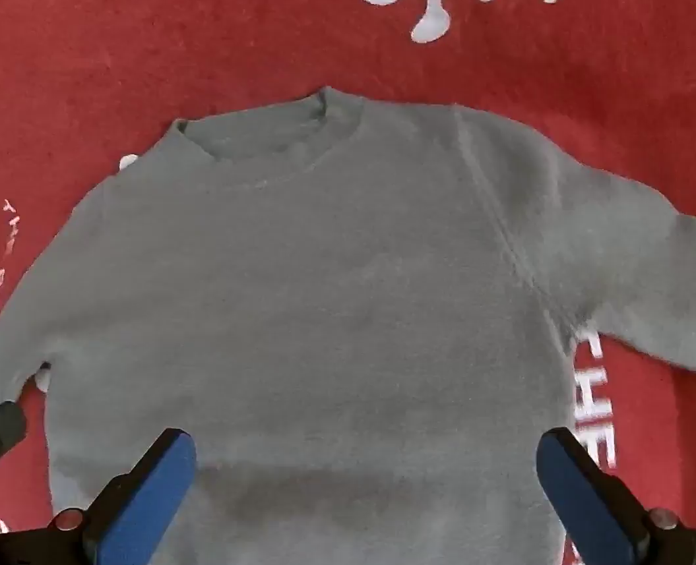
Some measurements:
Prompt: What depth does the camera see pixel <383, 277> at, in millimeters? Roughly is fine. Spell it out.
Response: two hundred sixty millimetres

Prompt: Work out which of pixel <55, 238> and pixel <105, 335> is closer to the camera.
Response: pixel <105, 335>

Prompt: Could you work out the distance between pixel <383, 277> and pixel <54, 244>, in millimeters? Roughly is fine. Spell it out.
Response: three hundred fifty-two millimetres

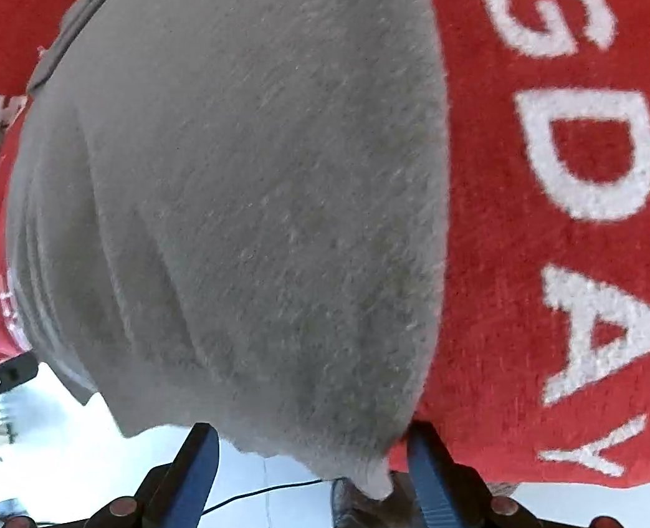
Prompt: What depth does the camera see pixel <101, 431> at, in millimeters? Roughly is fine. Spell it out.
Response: one thousand one hundred forty-three millimetres

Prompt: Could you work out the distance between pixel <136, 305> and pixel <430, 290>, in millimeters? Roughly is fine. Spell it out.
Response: one hundred thirteen millimetres

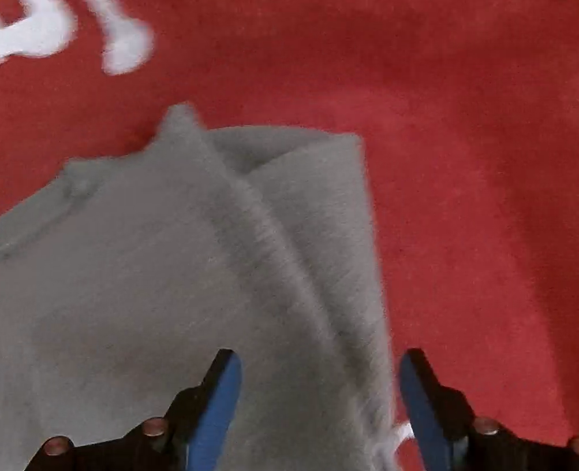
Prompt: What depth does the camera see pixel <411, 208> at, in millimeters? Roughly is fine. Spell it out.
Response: one hundred eighty-one millimetres

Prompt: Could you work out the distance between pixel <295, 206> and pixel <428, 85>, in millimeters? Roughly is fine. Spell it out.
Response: one hundred thirty-four millimetres

